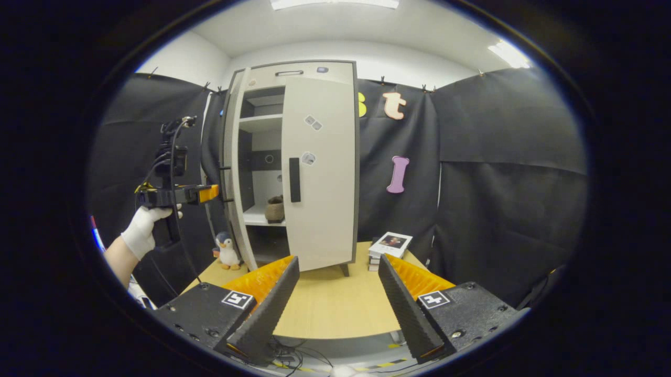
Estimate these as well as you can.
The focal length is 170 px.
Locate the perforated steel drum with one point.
No perforated steel drum in view, so I can't say.
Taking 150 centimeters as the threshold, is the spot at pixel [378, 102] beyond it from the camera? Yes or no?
no
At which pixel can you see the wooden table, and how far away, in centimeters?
[325, 309], 49 centimeters
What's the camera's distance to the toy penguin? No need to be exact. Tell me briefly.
Estimated at 64 centimeters.
